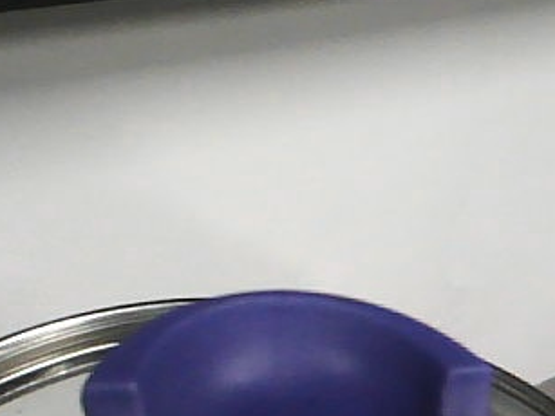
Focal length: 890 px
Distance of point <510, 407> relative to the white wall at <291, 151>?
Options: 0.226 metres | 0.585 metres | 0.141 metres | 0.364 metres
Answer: 0.226 metres
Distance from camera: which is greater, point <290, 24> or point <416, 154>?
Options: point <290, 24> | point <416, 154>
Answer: point <416, 154>
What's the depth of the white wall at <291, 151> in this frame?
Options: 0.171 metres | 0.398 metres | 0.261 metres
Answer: 0.398 metres
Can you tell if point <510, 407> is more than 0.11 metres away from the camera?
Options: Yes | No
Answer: Yes
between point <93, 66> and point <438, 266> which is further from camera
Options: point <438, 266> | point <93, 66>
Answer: point <438, 266>
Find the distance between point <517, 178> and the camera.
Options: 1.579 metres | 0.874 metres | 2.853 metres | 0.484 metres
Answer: 0.484 metres
